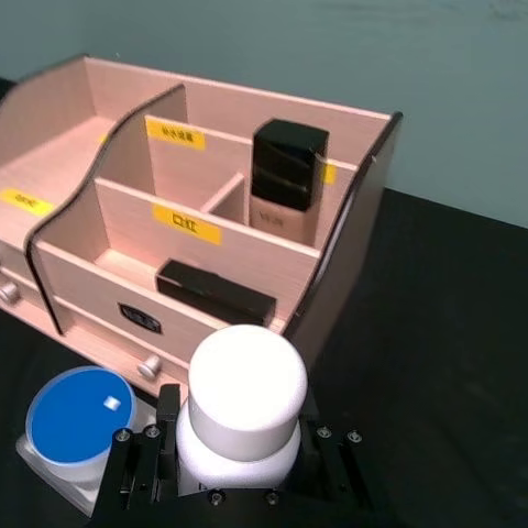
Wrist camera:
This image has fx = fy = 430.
Measured side to side, is the white cap located at <248, 380> larger than 1.8 centimeters? Yes or no?
Yes.
what depth is the white cap located at <248, 380> at
About 12.1 centimeters.
